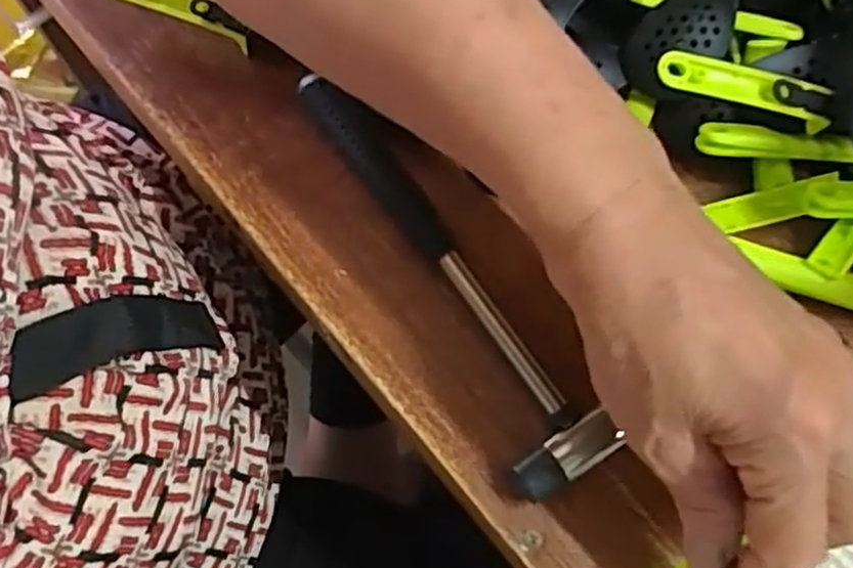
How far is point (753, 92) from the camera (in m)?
0.290
